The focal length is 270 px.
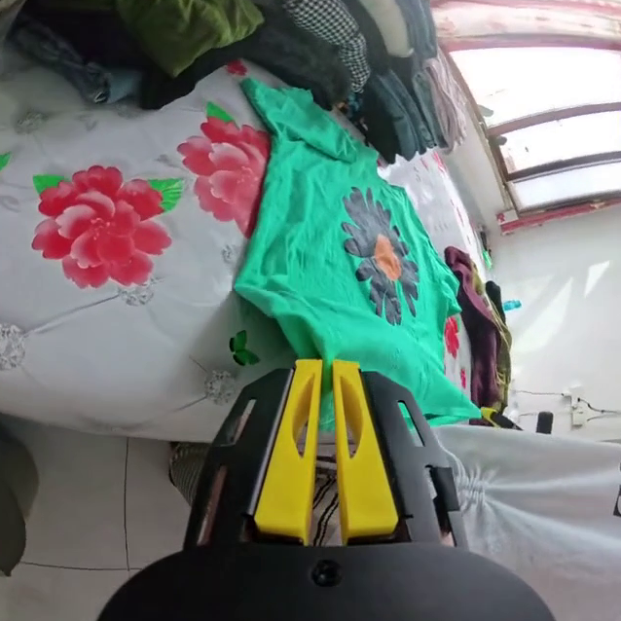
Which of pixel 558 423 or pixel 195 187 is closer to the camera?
pixel 195 187

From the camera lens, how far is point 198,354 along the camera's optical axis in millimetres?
248

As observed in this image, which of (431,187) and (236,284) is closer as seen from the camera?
(236,284)

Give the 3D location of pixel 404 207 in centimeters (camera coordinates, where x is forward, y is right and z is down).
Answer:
(74.0, 26.2, -30.3)

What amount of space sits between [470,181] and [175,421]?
2.789 meters

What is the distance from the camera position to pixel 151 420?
0.210 m

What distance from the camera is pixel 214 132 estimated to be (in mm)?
334

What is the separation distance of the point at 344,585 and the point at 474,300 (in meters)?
1.231

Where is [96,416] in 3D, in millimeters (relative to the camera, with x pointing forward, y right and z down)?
(182, -186, 80)

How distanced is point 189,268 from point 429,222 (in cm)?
100.5

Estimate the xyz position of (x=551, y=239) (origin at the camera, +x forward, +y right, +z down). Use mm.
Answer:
(2074, 2377, -840)

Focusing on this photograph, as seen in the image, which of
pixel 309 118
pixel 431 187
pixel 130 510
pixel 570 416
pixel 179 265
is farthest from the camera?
pixel 570 416

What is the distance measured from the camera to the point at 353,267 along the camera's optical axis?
0.493 metres

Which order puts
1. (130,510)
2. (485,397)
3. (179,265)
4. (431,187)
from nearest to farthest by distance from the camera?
(179,265), (130,510), (485,397), (431,187)

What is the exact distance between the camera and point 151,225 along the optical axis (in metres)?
0.250

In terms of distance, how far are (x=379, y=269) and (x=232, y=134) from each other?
0.369 m

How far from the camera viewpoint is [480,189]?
7.126ft

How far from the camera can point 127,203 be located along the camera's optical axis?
0.235 meters

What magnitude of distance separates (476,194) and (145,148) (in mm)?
2811

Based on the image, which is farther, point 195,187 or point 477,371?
point 477,371

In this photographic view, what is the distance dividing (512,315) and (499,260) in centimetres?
64.0

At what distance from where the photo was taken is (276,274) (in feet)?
1.096

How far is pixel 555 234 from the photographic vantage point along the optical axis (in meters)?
2.051
